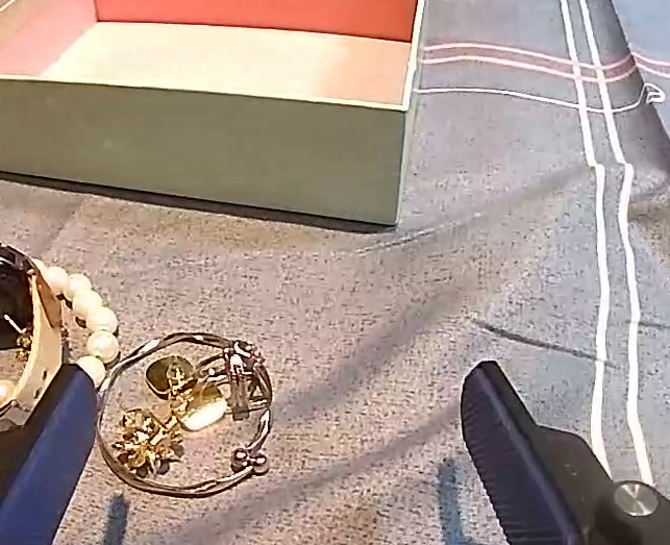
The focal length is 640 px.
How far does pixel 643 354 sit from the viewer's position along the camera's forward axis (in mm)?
185

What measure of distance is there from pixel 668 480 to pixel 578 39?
260mm

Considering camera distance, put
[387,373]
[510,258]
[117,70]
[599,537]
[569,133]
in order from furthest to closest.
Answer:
[117,70] > [569,133] > [510,258] > [387,373] > [599,537]

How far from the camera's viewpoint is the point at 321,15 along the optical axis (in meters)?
0.319

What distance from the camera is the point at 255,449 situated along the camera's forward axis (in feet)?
0.514

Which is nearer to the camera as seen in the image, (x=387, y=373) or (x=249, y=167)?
(x=387, y=373)

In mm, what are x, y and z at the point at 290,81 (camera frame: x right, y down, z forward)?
(-21, -90, 296)

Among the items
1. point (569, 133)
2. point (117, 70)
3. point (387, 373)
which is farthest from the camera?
point (117, 70)

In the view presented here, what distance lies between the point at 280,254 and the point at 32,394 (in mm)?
94

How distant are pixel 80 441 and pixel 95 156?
0.155 meters

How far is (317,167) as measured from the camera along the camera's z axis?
21.2 cm

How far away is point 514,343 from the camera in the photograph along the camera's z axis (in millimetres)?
179

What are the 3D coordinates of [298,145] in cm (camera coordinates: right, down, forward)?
(-1.2, -4.1, 20.7)

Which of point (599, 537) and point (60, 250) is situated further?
point (60, 250)

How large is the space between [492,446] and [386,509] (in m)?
0.046

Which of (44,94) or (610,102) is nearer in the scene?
(44,94)

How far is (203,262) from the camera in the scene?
21.0 cm

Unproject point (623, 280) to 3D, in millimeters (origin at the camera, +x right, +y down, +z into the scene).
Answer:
(98, 5, 202)

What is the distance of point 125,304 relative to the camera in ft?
0.640

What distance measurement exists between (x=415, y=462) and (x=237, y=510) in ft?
0.144

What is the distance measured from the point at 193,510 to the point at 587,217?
15.9 cm

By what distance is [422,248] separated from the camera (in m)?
0.211

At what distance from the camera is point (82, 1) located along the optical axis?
12.70 inches
